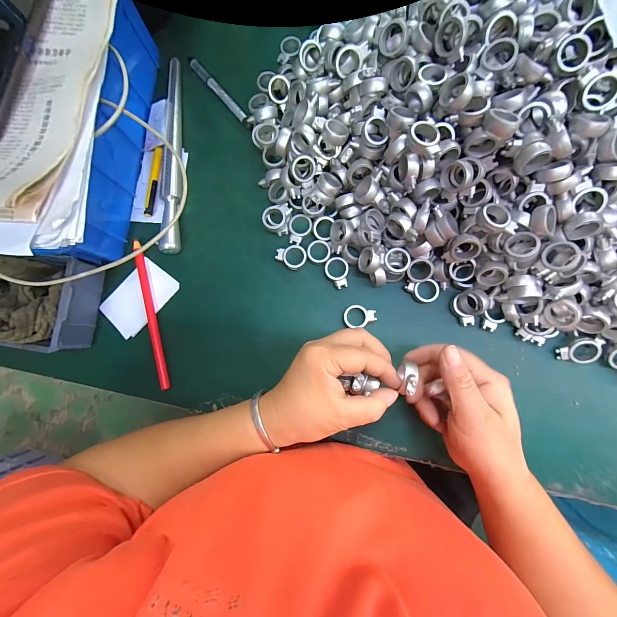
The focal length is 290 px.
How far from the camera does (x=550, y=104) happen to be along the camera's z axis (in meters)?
0.23

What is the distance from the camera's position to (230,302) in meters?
0.33

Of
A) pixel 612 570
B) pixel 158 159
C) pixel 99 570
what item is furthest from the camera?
pixel 612 570

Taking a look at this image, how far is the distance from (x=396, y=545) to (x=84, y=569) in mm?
172

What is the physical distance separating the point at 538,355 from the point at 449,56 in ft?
0.97

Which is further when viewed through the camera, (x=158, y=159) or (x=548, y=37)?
(x=158, y=159)

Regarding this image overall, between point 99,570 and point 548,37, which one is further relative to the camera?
point 548,37

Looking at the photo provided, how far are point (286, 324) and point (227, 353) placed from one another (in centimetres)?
7.4

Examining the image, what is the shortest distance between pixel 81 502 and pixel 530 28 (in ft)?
1.57

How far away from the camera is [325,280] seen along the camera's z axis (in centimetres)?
31.9

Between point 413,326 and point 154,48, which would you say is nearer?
point 413,326

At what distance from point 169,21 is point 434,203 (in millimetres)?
388

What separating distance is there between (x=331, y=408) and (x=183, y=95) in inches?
15.72

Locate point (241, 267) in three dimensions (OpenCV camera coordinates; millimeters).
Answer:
(-76, -47, 332)

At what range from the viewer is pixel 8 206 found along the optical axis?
0.20 m

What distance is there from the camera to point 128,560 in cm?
14.0

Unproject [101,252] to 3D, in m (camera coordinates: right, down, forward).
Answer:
(-0.219, -0.059, 0.309)

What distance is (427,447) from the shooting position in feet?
0.97

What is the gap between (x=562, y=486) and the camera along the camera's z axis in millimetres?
282

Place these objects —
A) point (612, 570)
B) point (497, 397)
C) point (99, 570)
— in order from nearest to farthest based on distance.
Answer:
point (99, 570) < point (497, 397) < point (612, 570)

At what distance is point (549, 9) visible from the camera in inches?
9.36

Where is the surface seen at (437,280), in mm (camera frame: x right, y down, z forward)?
(135, -30, 304)

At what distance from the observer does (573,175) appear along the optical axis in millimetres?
248
